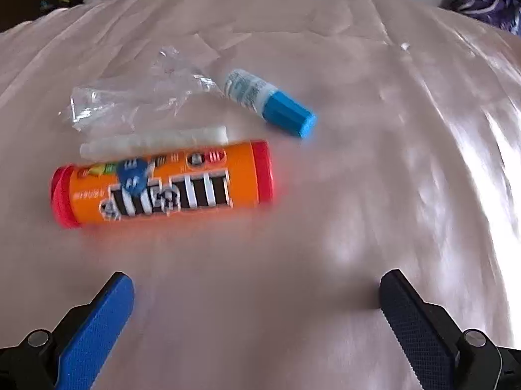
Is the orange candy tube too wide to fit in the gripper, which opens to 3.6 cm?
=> Nope
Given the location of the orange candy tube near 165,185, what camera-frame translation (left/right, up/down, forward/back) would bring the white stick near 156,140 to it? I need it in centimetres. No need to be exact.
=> Right 2 cm; down 3 cm; back 4 cm
